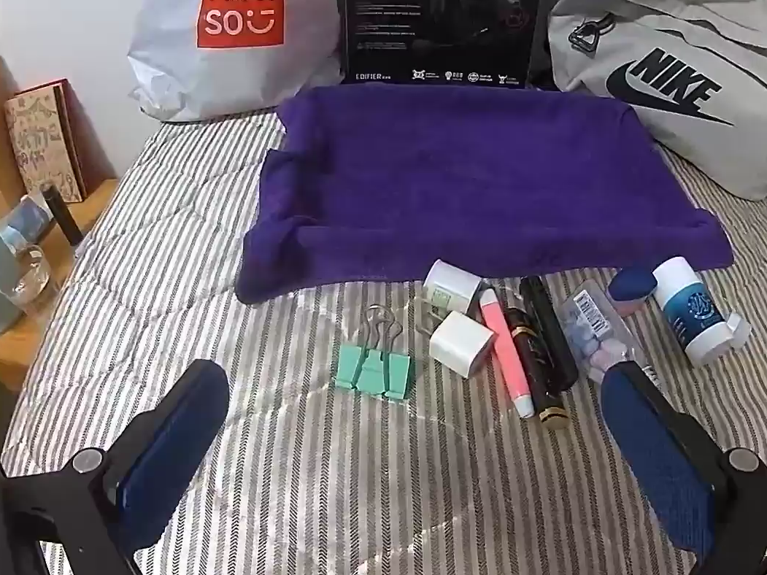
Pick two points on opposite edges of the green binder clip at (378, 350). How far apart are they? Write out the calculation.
Real size ≈ 3.7 cm
Edge pixels: (347, 343), (410, 358)
Size in pixels = √((410 - 347)² + (358 - 343)²) = 65 px
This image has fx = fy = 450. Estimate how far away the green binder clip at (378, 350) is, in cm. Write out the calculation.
Depth = focal length × real size / size in pixels = 450 × 3.7 / 65 = 25.6 cm
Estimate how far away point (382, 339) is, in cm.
27.3
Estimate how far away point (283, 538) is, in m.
0.183
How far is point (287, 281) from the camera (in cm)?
29.1
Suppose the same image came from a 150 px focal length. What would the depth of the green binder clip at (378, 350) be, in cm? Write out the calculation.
Depth = focal length × real size / size in pixels = 150 × 3.7 / 65 = 8.5 cm
